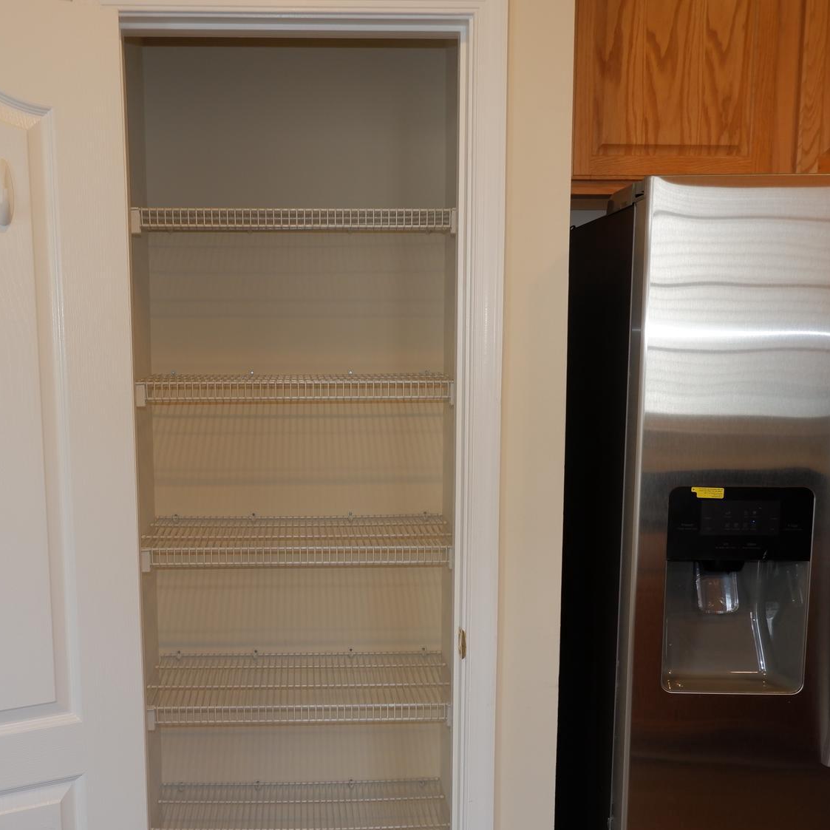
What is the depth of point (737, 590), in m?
1.817
